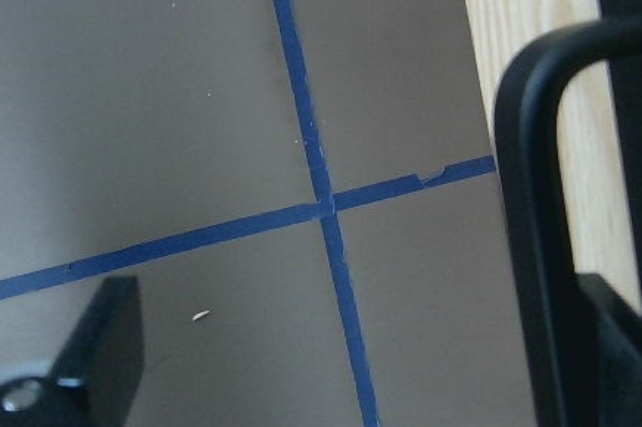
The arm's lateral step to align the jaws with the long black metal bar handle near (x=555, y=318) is 0.04 meters to the right.
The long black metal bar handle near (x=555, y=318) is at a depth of 0.13 meters.
